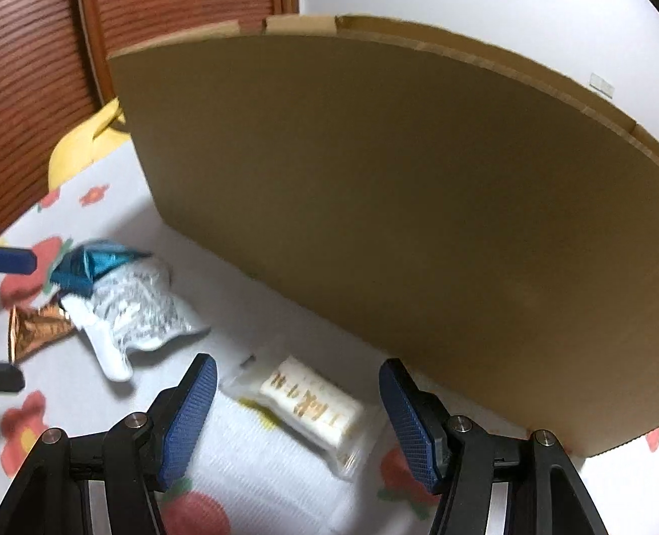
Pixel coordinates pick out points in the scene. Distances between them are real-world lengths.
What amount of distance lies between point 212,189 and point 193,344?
7.2cm

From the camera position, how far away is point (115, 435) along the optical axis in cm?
5.8

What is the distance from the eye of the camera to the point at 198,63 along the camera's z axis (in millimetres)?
77

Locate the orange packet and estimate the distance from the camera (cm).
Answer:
(37, 329), 10.9 cm

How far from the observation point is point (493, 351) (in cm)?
9.3

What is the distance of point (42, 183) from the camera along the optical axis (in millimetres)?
459

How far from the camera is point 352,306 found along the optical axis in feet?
0.41

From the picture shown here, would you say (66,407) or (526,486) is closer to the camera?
(526,486)

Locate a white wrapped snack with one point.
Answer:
(311, 410)

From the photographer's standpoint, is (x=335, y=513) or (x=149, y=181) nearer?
(x=335, y=513)

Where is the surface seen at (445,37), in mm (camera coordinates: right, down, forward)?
(107, -199, 201)

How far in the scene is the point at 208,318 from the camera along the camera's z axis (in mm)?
144

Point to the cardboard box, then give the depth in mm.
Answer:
[407, 208], 78 mm

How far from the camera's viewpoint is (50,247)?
171 millimetres

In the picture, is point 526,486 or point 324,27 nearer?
point 526,486

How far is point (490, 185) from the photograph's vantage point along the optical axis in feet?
0.20

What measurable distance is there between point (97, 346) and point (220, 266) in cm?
8.1

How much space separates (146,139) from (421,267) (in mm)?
140

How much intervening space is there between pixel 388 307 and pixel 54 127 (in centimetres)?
78.3

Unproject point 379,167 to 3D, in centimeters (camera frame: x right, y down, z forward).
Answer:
(1.3, -2.5, 7.4)
